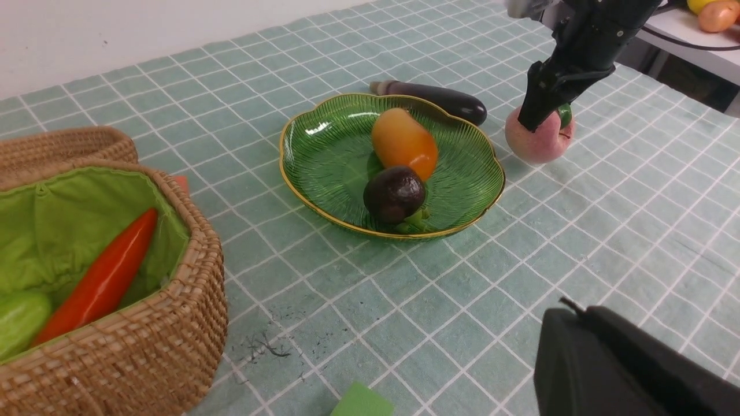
Check if pixel (414, 59) is closer to camera than pixel (640, 352). Answer yes or no.
=> no
Distance of pixel (414, 59) relative to pixel (450, 329)? No need to be exact.
=> About 48 cm, straight-line.
Which is closer: pixel (402, 330), pixel (303, 26)?
=> Closer: pixel (402, 330)
Would you say pixel (450, 329) lies more than 20 cm from where the camera is? Answer yes or no.
=> yes
between pixel (380, 248) and pixel (458, 60) which is further from camera
=> It's pixel (458, 60).
